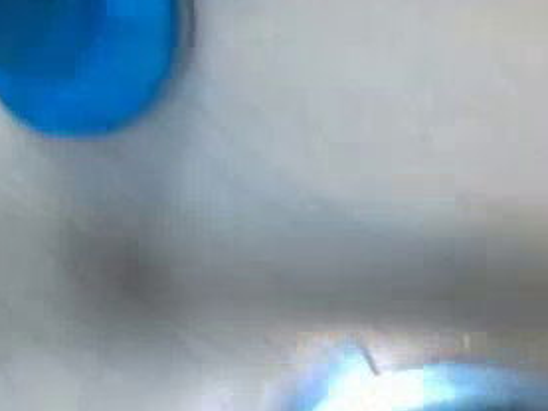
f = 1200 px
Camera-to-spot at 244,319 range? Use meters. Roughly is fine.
Looks like 0.27 m.
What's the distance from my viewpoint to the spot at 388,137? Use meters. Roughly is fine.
It's about 0.26 m away.
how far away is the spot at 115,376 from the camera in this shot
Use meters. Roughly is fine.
I'd estimate 0.28 m.
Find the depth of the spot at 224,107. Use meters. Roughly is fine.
About 0.27 m from the camera.
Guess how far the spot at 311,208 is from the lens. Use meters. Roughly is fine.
Roughly 0.26 m from the viewpoint.
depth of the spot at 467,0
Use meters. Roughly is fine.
It's about 0.25 m away.
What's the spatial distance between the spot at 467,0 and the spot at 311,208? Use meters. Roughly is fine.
My estimate is 0.06 m.
